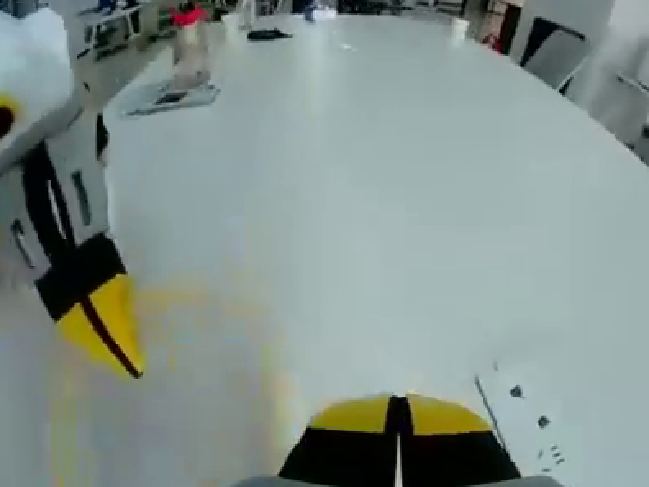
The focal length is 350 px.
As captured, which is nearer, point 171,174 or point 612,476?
point 612,476

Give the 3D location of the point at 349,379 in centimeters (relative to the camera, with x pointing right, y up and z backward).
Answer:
(1.6, -9.9, -23.9)

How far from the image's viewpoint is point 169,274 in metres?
0.31

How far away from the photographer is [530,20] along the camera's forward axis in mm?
2203

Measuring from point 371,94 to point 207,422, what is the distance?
22.83 inches

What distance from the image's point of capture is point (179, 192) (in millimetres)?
392

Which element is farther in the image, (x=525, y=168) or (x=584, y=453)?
(x=525, y=168)

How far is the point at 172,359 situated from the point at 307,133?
0.36 metres

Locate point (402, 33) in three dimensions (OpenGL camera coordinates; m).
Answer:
(0.244, 0.759, -1.059)

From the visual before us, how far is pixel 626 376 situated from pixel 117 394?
44.3 cm

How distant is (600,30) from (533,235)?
250.9 centimetres

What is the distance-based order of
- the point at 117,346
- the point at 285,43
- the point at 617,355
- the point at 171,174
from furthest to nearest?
the point at 285,43 > the point at 171,174 > the point at 617,355 > the point at 117,346

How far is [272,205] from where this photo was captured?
1.223 ft

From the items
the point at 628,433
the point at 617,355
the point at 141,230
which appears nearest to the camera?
the point at 628,433

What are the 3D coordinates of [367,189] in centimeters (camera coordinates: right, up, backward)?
(4.9, 6.2, -39.2)

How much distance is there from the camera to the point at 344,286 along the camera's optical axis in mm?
297

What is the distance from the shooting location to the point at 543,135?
52.7 centimetres

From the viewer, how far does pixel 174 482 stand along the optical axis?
180 mm

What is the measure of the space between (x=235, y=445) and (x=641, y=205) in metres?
0.65

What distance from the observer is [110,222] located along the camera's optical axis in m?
0.36

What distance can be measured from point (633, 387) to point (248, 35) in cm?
124.0

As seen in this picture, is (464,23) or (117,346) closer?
(117,346)

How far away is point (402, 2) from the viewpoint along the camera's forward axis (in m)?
4.82
